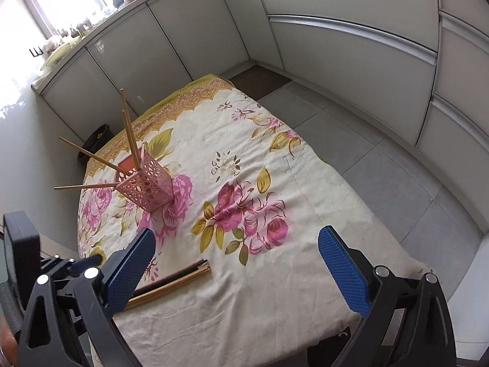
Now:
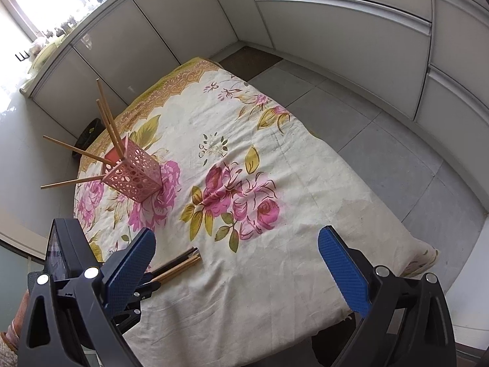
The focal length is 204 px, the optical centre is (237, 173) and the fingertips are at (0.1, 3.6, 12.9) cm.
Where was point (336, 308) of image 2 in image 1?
[337, 319]
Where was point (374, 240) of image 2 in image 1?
[373, 258]
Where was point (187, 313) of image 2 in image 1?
[193, 321]
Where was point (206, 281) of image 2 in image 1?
[215, 292]
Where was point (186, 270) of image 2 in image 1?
[194, 280]
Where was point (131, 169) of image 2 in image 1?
[145, 179]
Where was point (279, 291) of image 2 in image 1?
[284, 302]
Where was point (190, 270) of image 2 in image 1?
[199, 281]
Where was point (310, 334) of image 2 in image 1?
[311, 343]
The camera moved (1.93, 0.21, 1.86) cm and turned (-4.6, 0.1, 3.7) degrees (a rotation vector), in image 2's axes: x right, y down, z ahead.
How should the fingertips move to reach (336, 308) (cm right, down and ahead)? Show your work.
Match in image 1: (337, 319)
Lens distortion: too large to triangulate
Estimated depth ≈ 16.2 cm
Right of the camera ≈ 10.6 cm
Down from the camera ≈ 14.5 cm
From the fingertips = (right, down, depth) − fingertips = (10.6, 14.5, 16.2) − (0.1, 3.6, 12.9) = (10.5, 10.9, 3.3) cm
Between the fingers? no
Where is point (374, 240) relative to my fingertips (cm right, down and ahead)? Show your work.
Match in image 1: (373, 258)
Lens distortion: too large to triangulate
Estimated depth ≈ 18.0 cm
Right of the camera ≈ 15.4 cm
Down from the camera ≈ 7.5 cm
From the fingertips = (right, down, depth) − fingertips = (15.4, 7.5, 18.0) − (0.1, 3.6, 12.9) = (15.3, 3.9, 5.1) cm
Between the fingers? no
